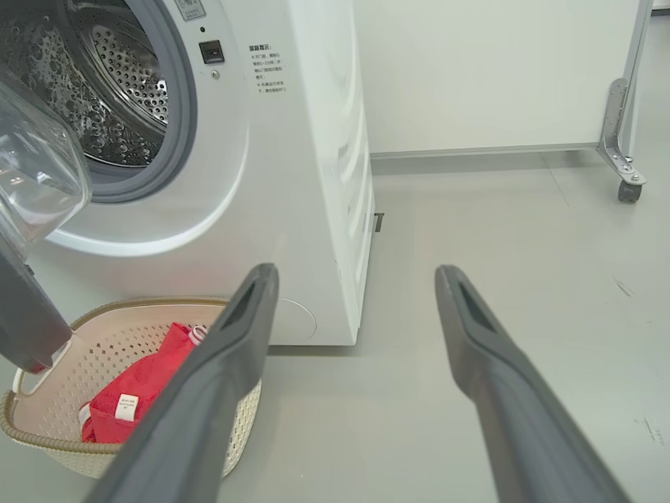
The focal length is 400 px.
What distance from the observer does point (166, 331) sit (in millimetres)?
634

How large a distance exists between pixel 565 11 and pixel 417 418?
0.890m

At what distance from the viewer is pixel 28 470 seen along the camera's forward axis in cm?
57.8

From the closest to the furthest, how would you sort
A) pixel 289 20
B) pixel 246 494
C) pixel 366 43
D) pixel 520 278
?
pixel 289 20 → pixel 246 494 → pixel 520 278 → pixel 366 43

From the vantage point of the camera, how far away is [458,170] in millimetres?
1186

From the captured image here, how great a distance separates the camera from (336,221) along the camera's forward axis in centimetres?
54.9

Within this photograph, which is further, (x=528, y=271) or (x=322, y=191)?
(x=528, y=271)

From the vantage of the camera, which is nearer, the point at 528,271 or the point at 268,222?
the point at 268,222

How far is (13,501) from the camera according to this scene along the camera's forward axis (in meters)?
0.538

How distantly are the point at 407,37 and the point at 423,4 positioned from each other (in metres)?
0.072

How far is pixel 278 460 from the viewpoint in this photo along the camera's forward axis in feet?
1.764

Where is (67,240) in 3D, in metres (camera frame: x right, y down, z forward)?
(-0.374, -0.016, 0.569)

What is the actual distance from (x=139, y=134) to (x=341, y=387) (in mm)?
461

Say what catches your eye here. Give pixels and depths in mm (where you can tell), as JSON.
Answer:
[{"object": "cream basket", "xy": [54, 429]}, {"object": "castor", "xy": [627, 190], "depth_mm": 909}, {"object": "white washing machine", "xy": [301, 149], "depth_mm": 464}, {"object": "drum", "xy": [88, 75]}]

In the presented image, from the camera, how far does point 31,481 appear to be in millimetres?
561

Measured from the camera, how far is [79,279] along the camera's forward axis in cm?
61.3

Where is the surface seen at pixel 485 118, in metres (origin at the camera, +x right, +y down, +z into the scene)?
(0.381, -0.335, 1.033)

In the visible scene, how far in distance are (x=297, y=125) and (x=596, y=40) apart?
2.689ft
